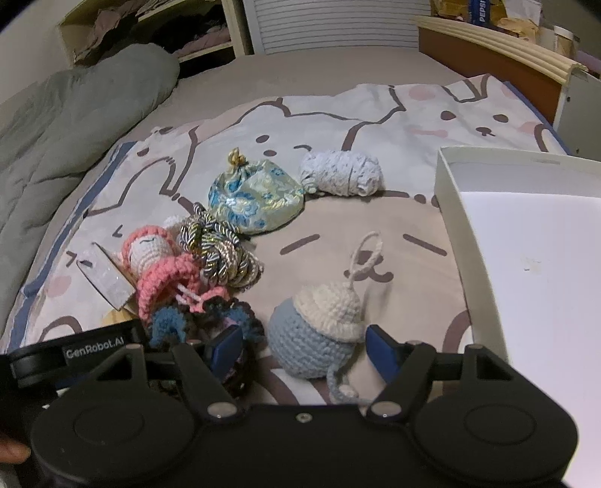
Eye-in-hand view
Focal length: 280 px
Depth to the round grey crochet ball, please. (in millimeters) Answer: 138
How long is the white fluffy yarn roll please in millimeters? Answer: 76
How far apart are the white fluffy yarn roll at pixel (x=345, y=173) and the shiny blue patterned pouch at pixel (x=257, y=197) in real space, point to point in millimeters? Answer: 80
